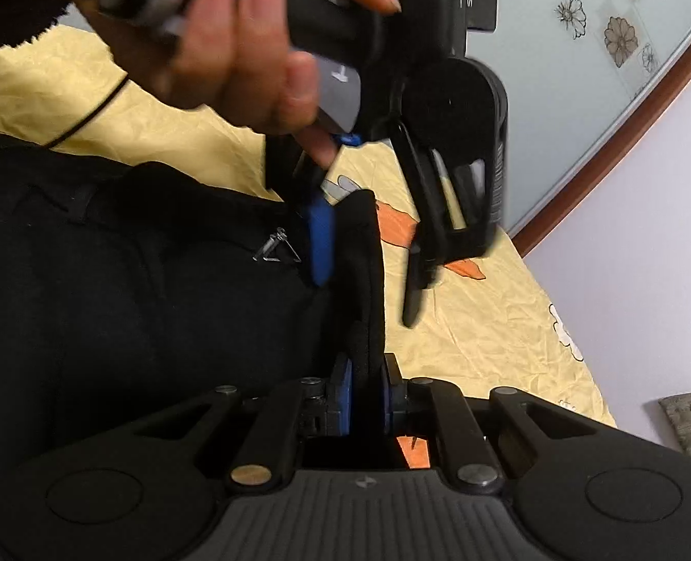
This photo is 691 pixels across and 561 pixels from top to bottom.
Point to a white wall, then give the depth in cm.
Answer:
(679,262), 82.3 cm

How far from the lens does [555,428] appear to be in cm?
7.0

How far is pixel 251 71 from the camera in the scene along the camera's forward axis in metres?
0.11

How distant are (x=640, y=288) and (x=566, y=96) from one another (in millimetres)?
613

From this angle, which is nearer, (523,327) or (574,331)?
(523,327)

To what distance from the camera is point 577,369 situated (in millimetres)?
446

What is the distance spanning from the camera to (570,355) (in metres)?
0.46

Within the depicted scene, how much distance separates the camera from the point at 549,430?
7.1cm

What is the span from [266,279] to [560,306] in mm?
1148

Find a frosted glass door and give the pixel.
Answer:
(602, 31)

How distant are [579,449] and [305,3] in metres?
0.15

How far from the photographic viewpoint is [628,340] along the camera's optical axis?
0.91 metres

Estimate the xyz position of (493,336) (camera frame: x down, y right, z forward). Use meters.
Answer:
(0.056, 0.146, 0.359)

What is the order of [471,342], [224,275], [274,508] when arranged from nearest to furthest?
[274,508]
[224,275]
[471,342]

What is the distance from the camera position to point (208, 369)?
0.17 metres

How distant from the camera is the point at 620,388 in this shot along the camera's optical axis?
895 mm

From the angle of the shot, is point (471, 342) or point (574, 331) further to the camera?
point (574, 331)

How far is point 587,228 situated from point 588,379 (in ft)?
2.76

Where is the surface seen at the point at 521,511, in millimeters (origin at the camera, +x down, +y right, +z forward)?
(35, 26, 46)
